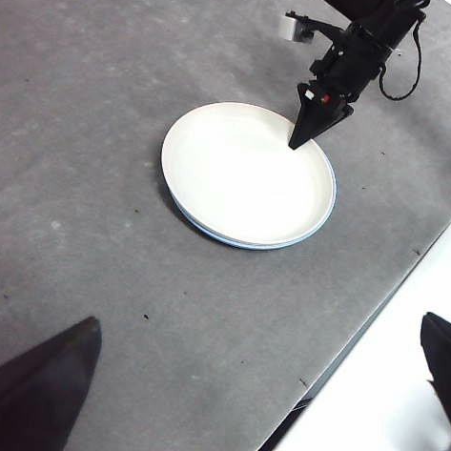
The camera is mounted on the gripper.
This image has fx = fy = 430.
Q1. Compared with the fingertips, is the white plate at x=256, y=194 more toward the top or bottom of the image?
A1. top

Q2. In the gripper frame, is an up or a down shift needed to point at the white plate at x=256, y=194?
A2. down

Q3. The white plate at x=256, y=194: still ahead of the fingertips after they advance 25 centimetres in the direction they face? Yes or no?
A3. yes

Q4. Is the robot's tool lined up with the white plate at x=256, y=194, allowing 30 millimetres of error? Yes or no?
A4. no

